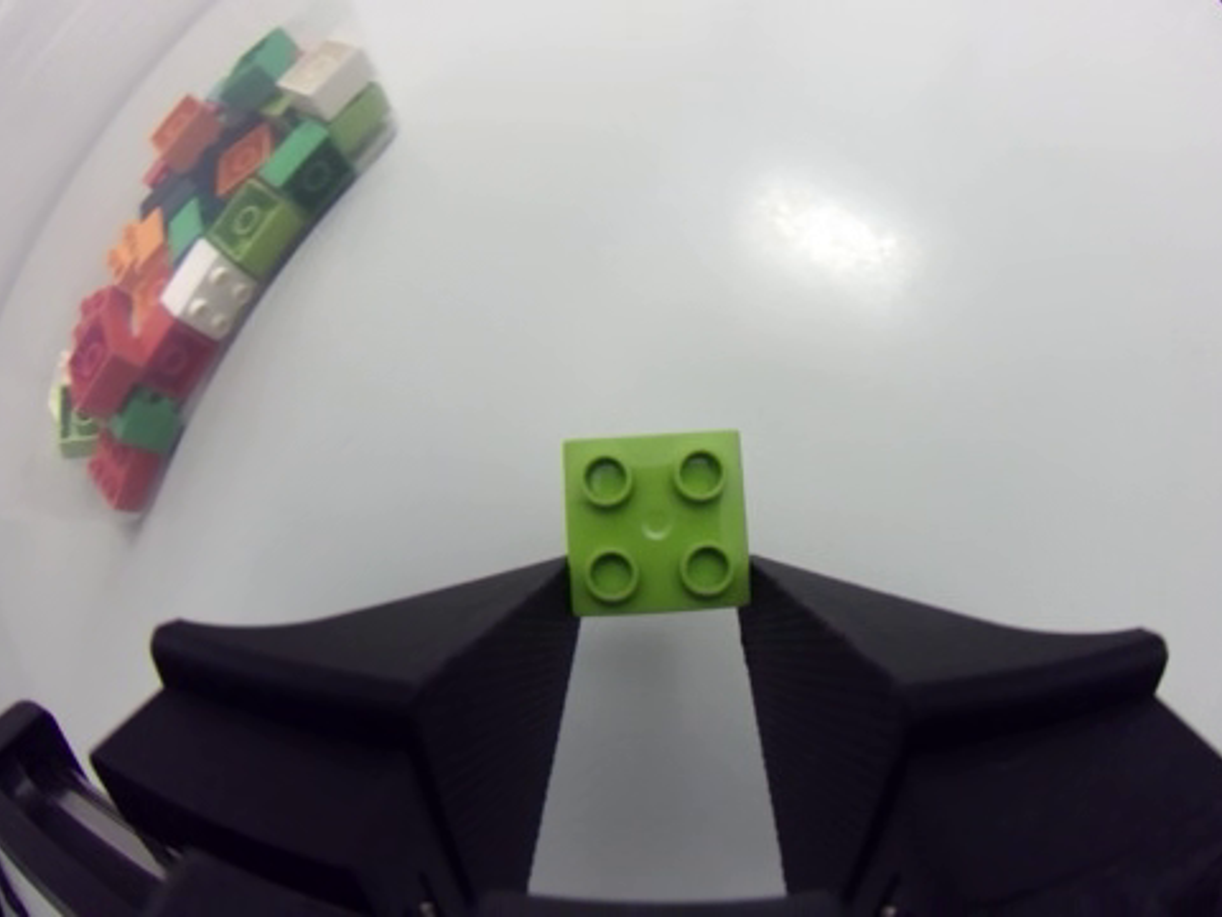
### Based on the image, is the green brick at (650, 485) more than 1 centimeter across? Answer yes or no.
yes

### To bring the orange duplo brick at (243, 156) over to the green brick at (650, 485), does the robot need to move it down or up in the image?
down

### Horizontal direction for moving the green brick at (650, 485) to the orange duplo brick at (243, 156)? (left/right)
left

